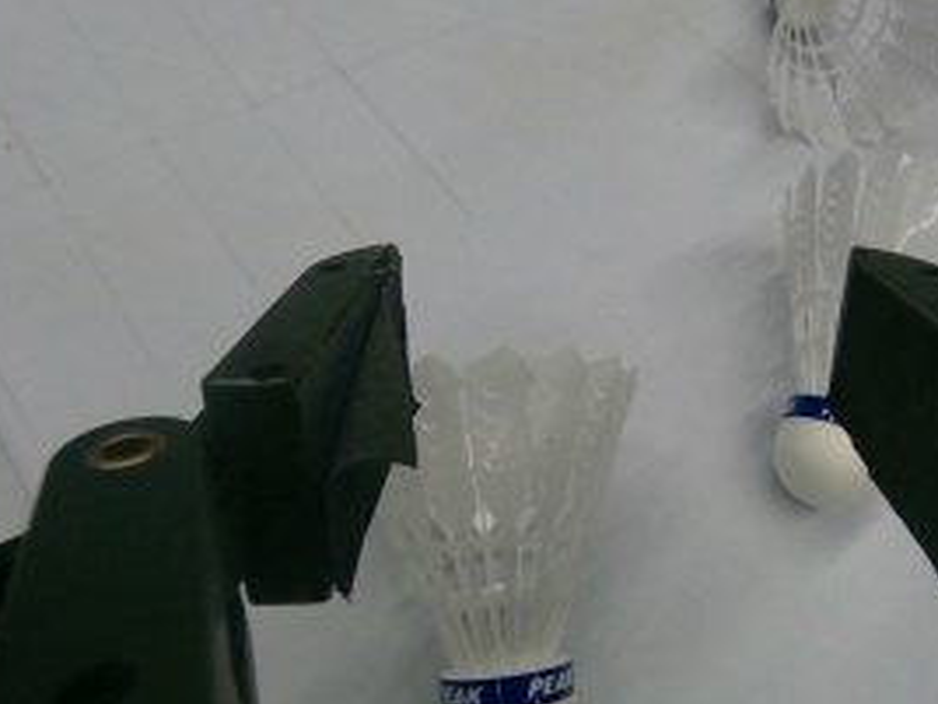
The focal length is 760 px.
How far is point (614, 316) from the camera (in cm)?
21.1
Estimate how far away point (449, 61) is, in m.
0.254
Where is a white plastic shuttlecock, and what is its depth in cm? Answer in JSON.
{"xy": [488, 513], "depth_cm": 13.8}
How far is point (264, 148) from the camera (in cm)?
22.4
